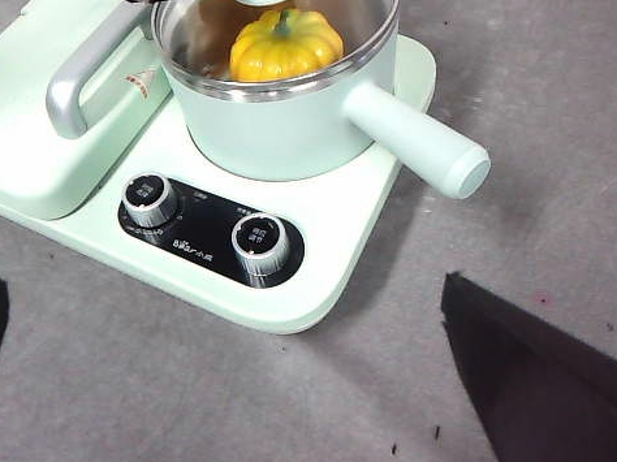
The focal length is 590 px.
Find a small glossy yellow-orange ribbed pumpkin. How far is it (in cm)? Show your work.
Pixel: (293, 42)
Edges: (231, 51), (339, 35)
Size in the image = sqrt((339 - 231)**2 + (51 - 35)**2) = 109 px
Actual size ~ 7.5 cm
Distance = focal length * actual size / size in the image = 590 * 7.5 / 109 = 40.6 cm
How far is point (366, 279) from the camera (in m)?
0.398
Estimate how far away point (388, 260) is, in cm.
40.3
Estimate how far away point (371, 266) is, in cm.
40.4
